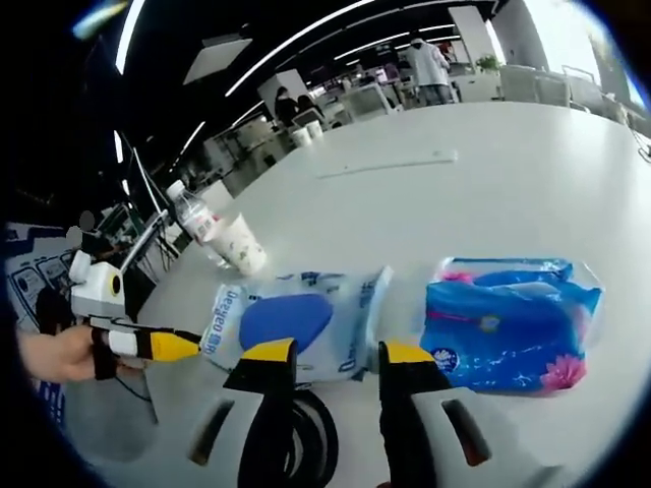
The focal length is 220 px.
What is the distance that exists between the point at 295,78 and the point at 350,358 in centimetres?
601.3

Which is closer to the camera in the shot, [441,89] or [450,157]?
[450,157]

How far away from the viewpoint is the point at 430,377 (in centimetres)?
6.9

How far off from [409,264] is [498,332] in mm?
107

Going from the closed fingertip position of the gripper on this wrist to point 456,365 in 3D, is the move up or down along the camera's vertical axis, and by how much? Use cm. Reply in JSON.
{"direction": "down", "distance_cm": 2.1}

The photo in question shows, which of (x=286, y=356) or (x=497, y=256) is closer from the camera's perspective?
(x=286, y=356)

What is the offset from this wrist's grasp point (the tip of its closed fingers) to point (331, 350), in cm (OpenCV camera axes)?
(-1.5, 1.9, 1.7)

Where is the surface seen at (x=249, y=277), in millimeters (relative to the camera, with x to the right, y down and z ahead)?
(-126, 43, 297)

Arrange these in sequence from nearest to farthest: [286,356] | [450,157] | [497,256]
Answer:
[286,356]
[497,256]
[450,157]

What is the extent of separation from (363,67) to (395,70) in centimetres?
48.4

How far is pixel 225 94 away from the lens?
364.6cm

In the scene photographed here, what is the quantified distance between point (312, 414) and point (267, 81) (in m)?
6.008

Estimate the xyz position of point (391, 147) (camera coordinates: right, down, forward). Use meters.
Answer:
(0.128, -0.232, 0.447)

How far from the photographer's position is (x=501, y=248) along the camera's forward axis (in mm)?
156

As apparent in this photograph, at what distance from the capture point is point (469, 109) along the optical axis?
0.507 m

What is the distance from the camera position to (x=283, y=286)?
0.238m

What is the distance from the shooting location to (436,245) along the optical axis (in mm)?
196

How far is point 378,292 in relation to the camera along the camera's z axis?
16.2 cm

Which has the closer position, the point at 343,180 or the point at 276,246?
the point at 276,246

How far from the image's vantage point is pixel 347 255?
0.242 meters

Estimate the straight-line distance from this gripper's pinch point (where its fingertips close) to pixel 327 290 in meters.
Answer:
0.079

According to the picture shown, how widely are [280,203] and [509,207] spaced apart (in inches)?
16.99

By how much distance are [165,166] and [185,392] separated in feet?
18.961

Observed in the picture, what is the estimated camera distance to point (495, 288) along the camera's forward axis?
0.342ft

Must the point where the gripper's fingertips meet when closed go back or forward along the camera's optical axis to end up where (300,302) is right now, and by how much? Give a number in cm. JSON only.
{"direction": "forward", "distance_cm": 7.3}

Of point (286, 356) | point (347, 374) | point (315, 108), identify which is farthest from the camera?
point (315, 108)

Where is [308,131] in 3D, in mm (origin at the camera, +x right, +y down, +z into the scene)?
(-130, -568, 933)
